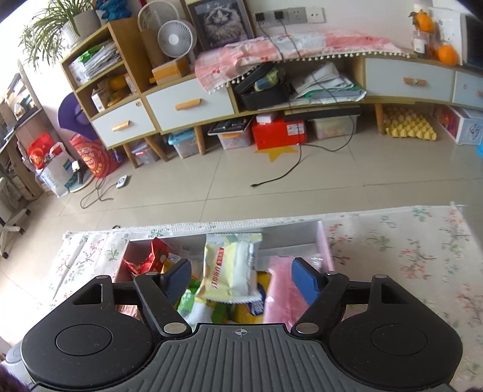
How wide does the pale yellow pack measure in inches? 2.1 inches
